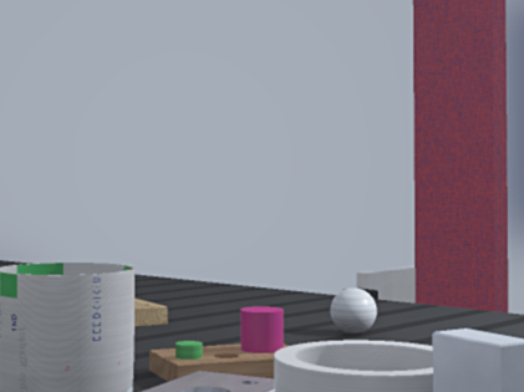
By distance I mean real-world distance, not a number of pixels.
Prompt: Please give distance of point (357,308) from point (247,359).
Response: ~8.2 inches.

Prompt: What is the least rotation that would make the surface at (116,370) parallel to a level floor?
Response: ~88°.

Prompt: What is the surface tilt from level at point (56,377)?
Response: ~88°.

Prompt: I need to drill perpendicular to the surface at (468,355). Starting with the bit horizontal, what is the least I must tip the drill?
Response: ~0°.

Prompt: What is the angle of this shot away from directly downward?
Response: ~89°.

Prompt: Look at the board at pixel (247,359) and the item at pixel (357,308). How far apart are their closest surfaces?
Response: ~5.1 inches.

